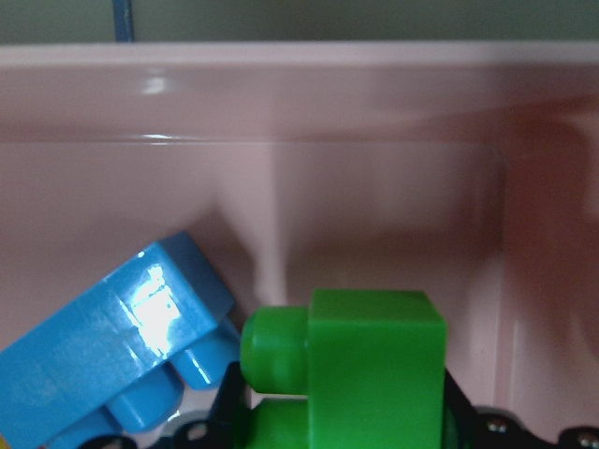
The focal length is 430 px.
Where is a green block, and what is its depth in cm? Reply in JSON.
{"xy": [362, 351], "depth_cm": 12.1}
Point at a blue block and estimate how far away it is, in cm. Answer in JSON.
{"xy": [100, 369], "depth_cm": 15.4}
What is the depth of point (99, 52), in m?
0.08
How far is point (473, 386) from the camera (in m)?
0.19
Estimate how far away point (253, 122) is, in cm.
14.5
